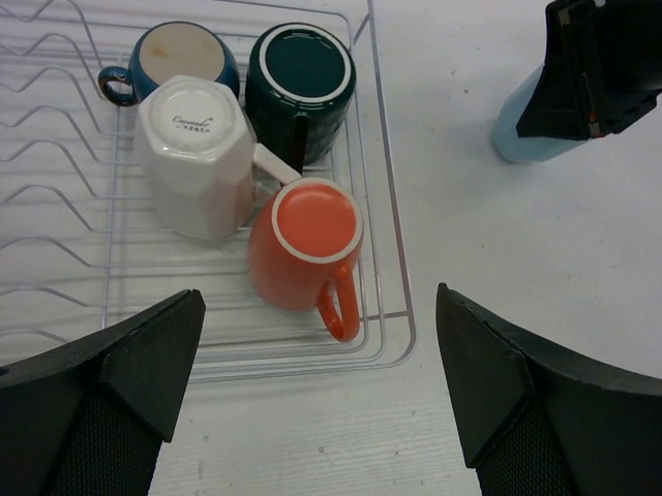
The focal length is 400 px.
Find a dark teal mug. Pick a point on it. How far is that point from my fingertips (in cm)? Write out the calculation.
Where the fingertips would meet: pixel (315, 318), depth: about 14.8 cm
Dark teal mug: pixel (178, 47), depth: about 30.1 cm
Ahead = object depth - fingertip depth = 30.1 - 14.8 = 15.3 cm
Right of the fingertips: about -11.2 cm
Down from the fingertips: about -17.8 cm
Total distance = sqrt(ahead^2 + right^2 + down^2) = sqrt(15.3^2 + (-11.2)^2 + (-17.8)^2) = 26.0 cm
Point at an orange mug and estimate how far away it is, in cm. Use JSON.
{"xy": [306, 237], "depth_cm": 23.9}
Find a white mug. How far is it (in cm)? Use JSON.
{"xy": [197, 150], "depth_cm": 23.0}
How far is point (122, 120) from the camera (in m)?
0.366
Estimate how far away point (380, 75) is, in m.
0.432
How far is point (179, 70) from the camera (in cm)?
29.5
